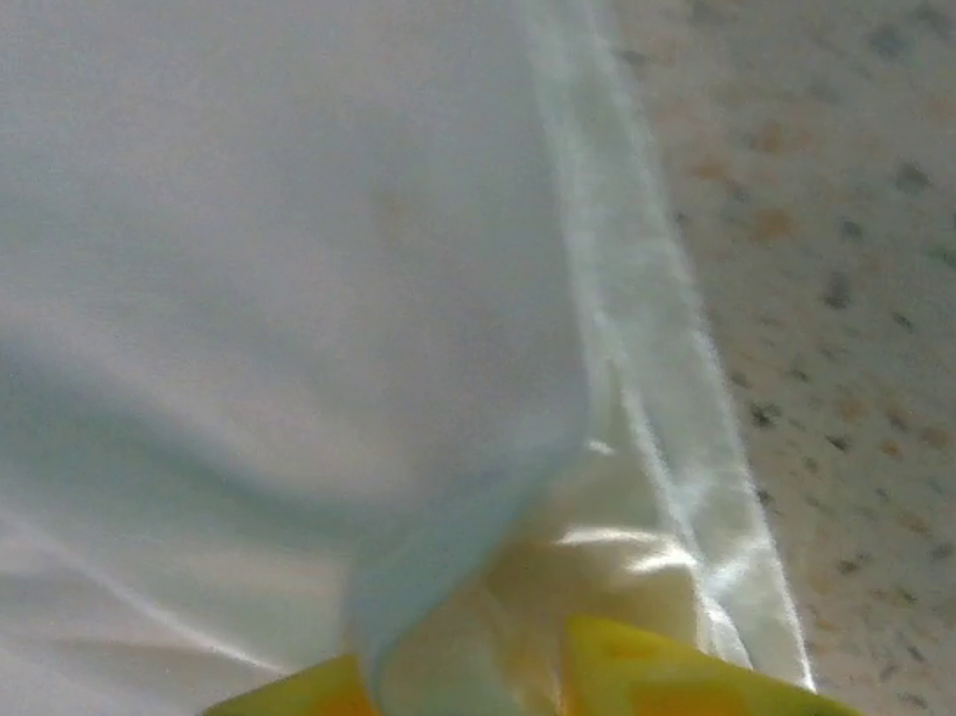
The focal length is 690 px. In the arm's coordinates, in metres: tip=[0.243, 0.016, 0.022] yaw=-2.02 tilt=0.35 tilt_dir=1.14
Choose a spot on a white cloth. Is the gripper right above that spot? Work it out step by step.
White cloth: at (300, 230)
Spot straight below the gripper: (520, 648)
Offset right in the picture ≈ -0.035 m
Offset up in the picture ≈ 0.052 m
Picture right, in the arm's axes = (cos(yaw), sin(yaw)) = (cos(-2.02), sin(-2.02)) = (-0.434, -0.901)
Picture up, in the arm's axes = (-sin(yaw), cos(yaw)) = (0.901, -0.434)
Move = offset right · picture right + offset up · picture up = -0.035 · (-0.434, -0.901) + 0.052 · (0.901, -0.434) = (0.062, 0.009) m
Target = tip + move = (0.243, 0.016) + (0.062, 0.009) = (0.305, 0.025) m
Distance to move = √(0.062² + 0.009²) = 0.063 m
Lined up (within 0.02 m)? 0.063 ≥ 0.02, so no
